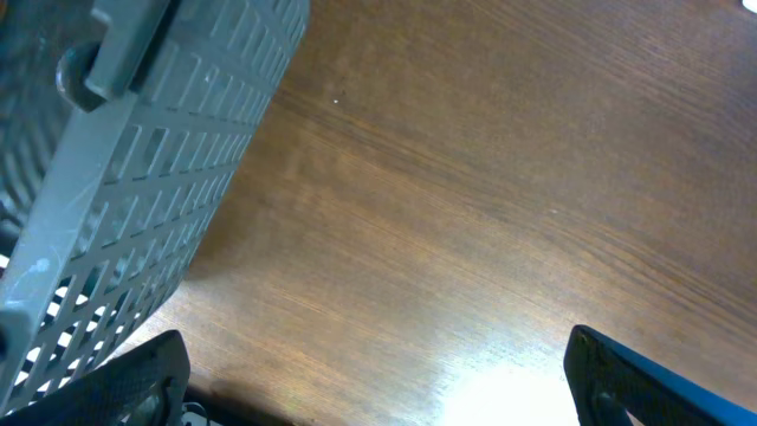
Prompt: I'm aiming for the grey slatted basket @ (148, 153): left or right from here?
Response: Left!

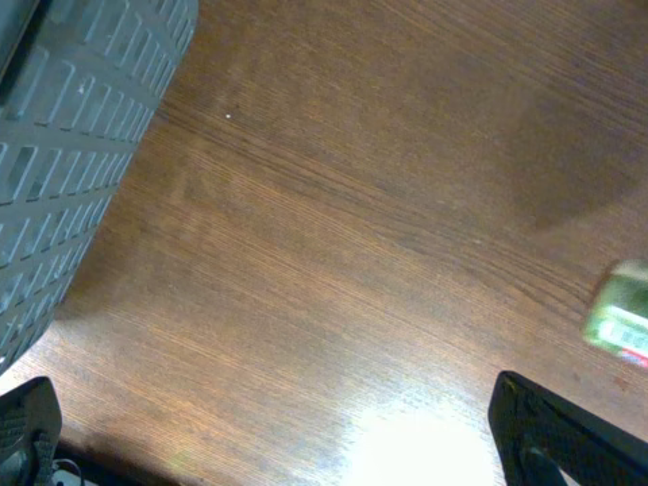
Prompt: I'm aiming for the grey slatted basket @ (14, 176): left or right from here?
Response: Left!

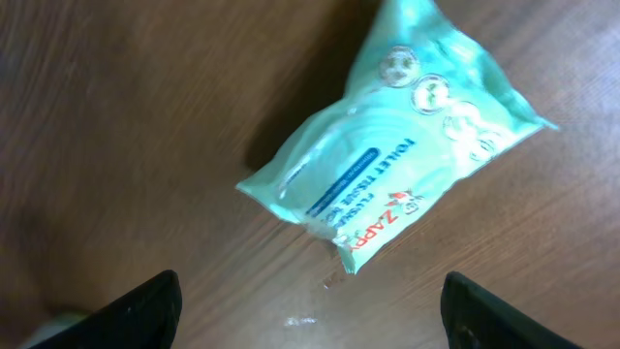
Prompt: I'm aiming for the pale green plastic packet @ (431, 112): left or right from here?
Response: Right!

